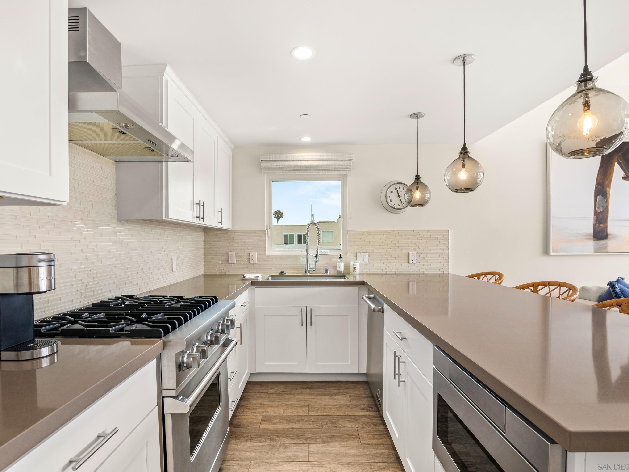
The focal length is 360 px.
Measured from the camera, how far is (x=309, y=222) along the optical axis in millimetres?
3731

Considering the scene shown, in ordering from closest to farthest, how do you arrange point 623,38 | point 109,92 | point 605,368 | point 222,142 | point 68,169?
point 605,368, point 109,92, point 68,169, point 623,38, point 222,142

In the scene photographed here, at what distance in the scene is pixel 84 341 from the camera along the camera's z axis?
113cm

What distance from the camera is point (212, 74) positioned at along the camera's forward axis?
2064 millimetres

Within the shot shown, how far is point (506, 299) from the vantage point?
6.18ft

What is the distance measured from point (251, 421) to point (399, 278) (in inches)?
64.1

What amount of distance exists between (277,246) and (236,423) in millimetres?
1897

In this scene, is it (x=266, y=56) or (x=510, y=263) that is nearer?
(x=266, y=56)

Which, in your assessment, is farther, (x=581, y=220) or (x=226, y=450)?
(x=581, y=220)

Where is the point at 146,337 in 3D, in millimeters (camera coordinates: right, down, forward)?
(-573, 346, 1190)

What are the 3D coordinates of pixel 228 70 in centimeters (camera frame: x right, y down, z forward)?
(-49, -95, 203)

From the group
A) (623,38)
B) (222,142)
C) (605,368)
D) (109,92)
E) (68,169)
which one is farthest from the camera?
(222,142)

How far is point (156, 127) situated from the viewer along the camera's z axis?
4.72 ft

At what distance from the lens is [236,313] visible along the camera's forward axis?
7.79 ft

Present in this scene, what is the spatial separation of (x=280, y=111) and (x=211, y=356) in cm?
190

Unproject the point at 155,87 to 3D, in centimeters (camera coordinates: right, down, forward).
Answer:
(-86, -81, 189)

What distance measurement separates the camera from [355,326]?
9.84 feet

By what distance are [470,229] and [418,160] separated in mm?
902

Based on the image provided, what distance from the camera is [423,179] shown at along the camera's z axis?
149 inches

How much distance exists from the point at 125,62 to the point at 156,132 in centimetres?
76

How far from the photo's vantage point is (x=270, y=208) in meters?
3.83

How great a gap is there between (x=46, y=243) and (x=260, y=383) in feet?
6.69
